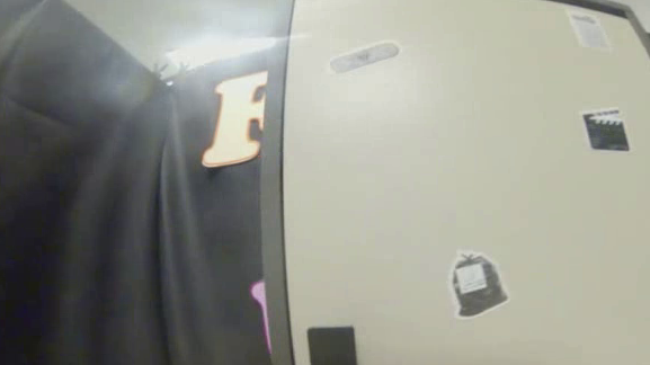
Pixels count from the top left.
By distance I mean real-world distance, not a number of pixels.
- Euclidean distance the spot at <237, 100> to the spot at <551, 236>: 906 mm
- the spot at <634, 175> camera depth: 212 mm
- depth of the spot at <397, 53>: 272 mm
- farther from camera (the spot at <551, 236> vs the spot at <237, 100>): the spot at <237, 100>
